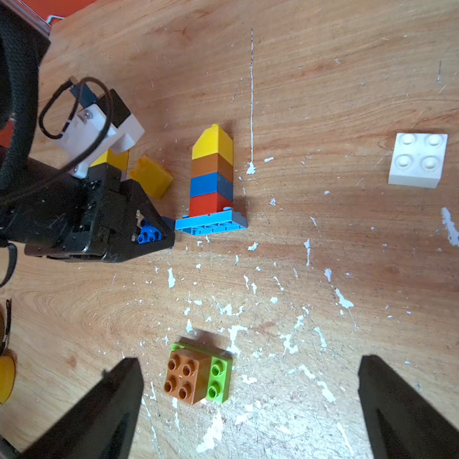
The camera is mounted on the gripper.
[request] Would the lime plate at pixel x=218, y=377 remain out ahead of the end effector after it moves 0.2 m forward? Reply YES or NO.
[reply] NO
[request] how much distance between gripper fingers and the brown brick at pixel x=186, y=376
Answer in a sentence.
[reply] Right now, the brown brick at pixel x=186, y=376 is 0.146 m from the gripper tips.
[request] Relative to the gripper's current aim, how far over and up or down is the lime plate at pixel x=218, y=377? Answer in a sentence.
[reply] The alignment correction needed for the lime plate at pixel x=218, y=377 in the tool frame is 0.028 m left and 0.124 m down.
